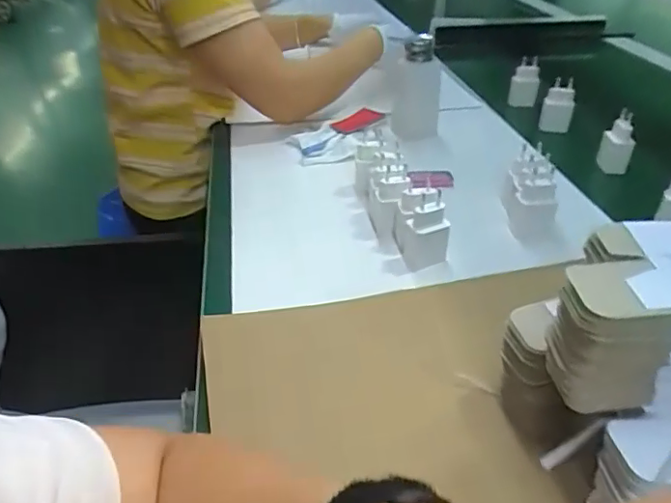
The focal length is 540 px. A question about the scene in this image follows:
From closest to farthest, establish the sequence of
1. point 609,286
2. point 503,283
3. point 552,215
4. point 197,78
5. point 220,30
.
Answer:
point 609,286 → point 503,283 → point 552,215 → point 220,30 → point 197,78

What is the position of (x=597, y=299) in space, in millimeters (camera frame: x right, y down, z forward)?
(131, 24, 283)

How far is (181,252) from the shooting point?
76.0cm

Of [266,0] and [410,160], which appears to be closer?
[410,160]

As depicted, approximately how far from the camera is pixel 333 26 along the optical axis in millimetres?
991

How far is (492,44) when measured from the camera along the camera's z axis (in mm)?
1278

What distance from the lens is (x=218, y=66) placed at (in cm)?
75.9

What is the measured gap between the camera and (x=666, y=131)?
145.4 centimetres

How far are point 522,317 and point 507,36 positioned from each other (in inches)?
41.67

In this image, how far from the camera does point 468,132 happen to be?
88.3 centimetres

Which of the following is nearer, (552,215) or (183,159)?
(552,215)

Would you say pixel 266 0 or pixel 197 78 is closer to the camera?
pixel 197 78

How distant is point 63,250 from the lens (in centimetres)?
74.3

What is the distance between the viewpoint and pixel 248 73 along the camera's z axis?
78.0cm

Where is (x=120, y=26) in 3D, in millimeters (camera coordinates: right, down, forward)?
(-291, -304, 715)

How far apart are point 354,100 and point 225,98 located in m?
0.206

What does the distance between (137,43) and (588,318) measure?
686mm

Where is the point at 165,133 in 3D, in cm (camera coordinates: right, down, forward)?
(-26.1, -18.1, 81.8)

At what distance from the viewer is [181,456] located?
283 millimetres

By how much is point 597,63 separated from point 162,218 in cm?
108.6

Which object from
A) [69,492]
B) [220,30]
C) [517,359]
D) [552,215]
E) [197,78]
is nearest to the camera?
[69,492]

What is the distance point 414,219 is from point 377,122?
1.001 feet

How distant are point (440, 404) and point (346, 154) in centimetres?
40.0
